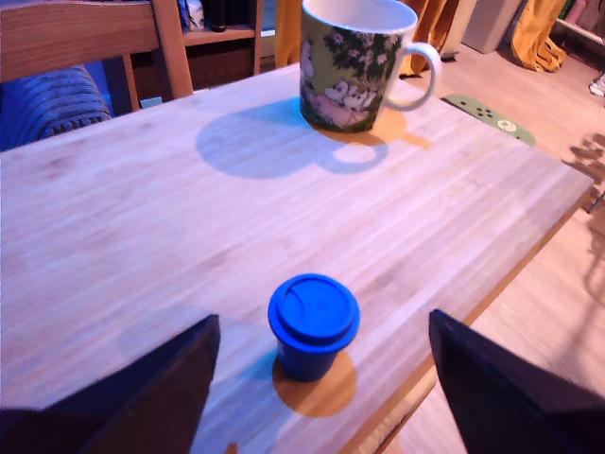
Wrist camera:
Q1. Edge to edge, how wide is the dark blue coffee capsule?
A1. 3.5 centimeters.

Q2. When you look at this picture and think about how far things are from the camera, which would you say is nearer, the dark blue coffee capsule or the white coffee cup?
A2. The dark blue coffee capsule.

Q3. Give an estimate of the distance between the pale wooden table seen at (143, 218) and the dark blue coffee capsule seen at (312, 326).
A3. 13.9 centimeters.

